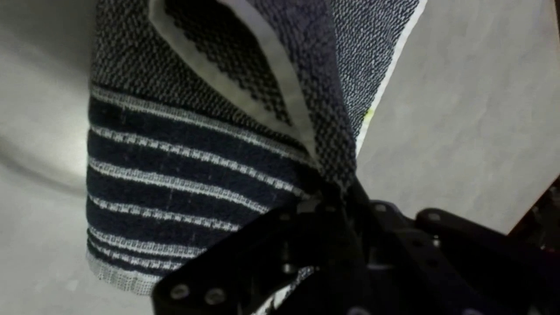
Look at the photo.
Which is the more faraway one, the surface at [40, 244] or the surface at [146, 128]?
surface at [40, 244]
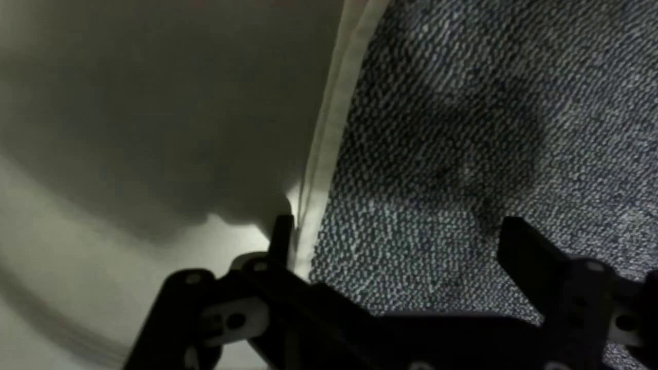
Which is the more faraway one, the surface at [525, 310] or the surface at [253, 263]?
surface at [525, 310]
